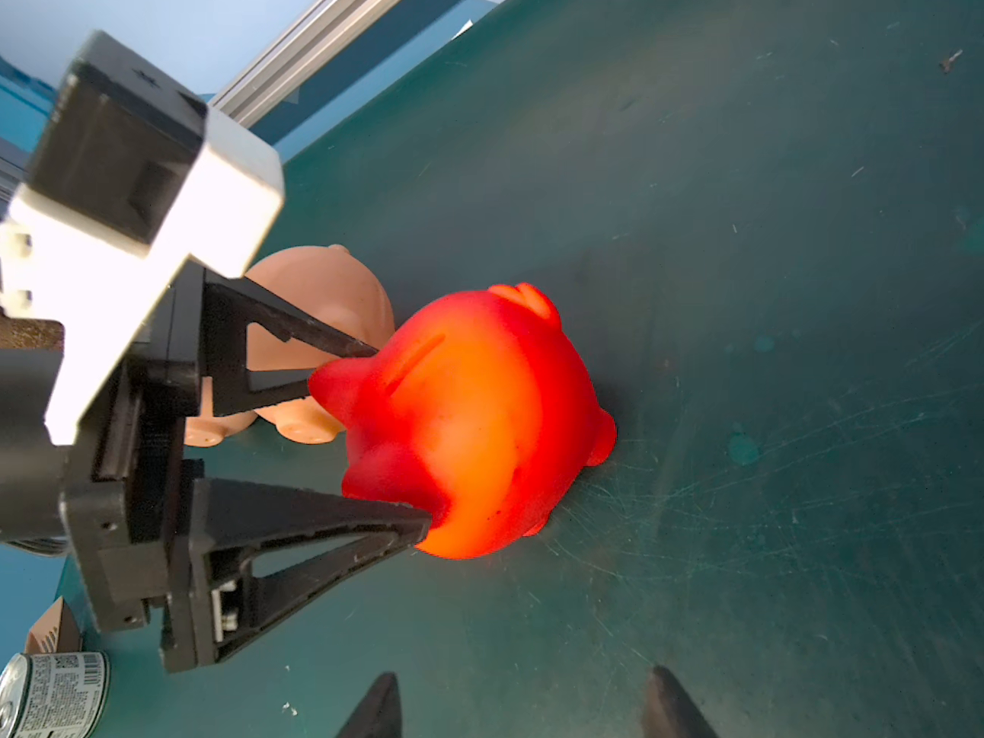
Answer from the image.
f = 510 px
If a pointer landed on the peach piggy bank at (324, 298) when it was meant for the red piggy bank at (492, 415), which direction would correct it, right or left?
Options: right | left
right
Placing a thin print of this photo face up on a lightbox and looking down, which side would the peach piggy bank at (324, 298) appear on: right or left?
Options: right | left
left
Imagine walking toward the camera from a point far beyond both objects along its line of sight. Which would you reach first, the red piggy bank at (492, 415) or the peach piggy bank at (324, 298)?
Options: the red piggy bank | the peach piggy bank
the peach piggy bank
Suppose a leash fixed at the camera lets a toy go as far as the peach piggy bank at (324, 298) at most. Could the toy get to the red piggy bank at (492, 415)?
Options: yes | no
yes
